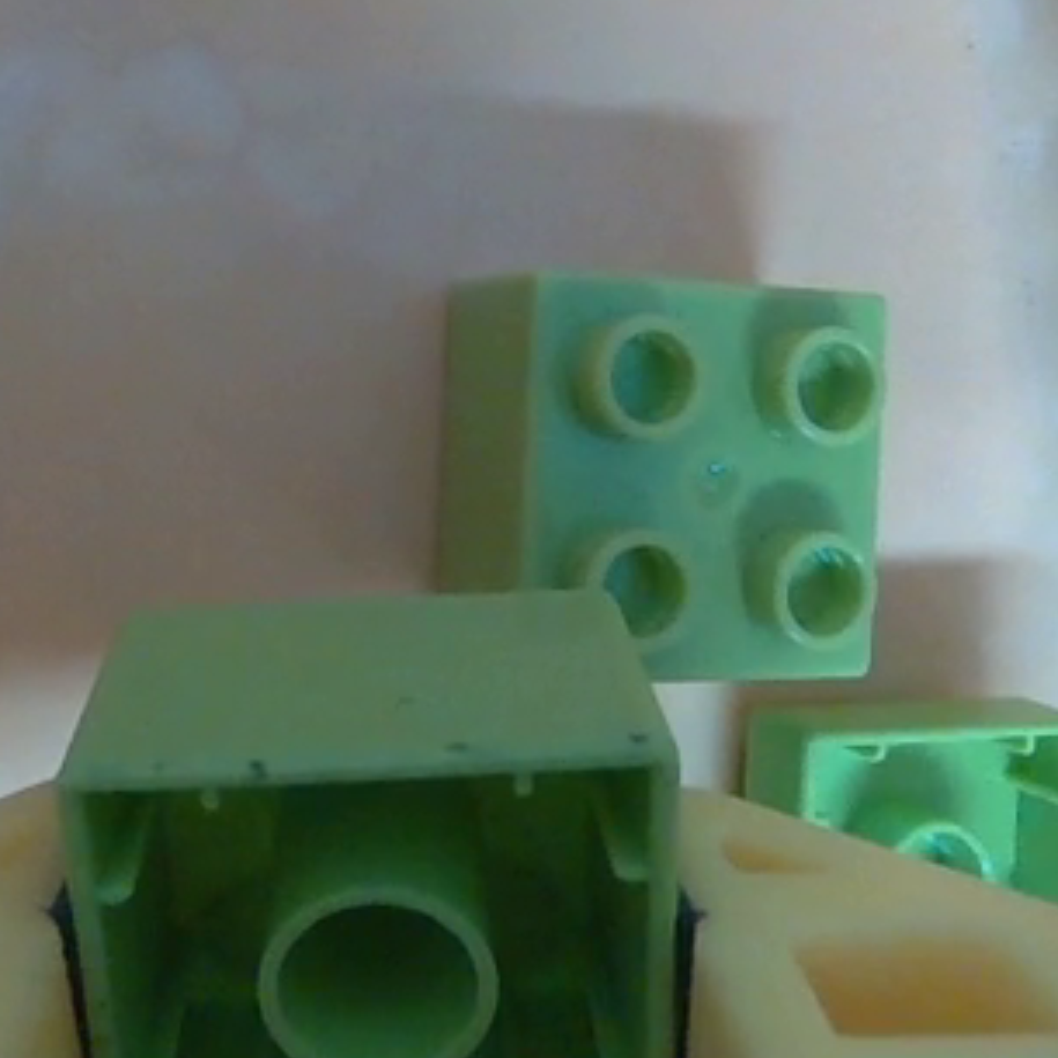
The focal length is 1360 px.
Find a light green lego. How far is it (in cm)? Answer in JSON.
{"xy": [372, 872], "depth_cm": 7.2}
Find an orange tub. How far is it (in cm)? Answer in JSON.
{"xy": [102, 39], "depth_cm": 11.3}
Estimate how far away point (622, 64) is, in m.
0.125
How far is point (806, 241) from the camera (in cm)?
12.9
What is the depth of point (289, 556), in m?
0.118
